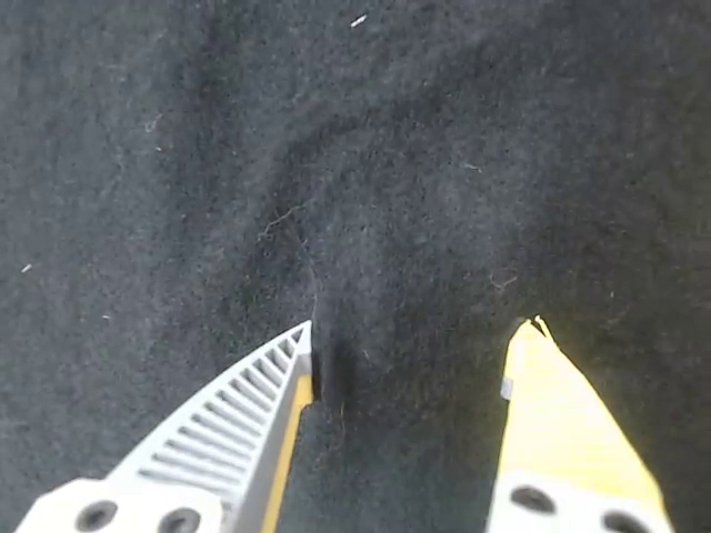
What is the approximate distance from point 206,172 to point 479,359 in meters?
0.089

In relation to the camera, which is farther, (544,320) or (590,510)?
(544,320)

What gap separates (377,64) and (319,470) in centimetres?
11.1

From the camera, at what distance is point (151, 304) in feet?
0.465

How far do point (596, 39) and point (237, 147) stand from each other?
97 millimetres

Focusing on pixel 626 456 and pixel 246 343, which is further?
pixel 246 343

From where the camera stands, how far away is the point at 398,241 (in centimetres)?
13.5

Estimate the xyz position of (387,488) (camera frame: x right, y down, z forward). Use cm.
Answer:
(1.2, 6.2, 13.7)

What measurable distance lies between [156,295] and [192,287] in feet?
0.036

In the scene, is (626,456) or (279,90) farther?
(279,90)

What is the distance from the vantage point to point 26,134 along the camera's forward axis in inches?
5.66

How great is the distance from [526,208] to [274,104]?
0.072 meters

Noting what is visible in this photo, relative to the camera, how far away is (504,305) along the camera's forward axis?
13.3 cm

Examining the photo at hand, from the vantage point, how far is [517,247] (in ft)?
0.435

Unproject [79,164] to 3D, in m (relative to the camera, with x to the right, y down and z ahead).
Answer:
(-0.074, -0.027, 0.142)

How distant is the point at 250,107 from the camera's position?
0.451ft

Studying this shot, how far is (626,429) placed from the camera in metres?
0.131

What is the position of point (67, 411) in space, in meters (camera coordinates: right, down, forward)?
(-0.079, 0.043, 0.145)

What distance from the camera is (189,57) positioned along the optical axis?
13.8 centimetres

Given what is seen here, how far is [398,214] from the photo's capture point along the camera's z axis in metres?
0.135
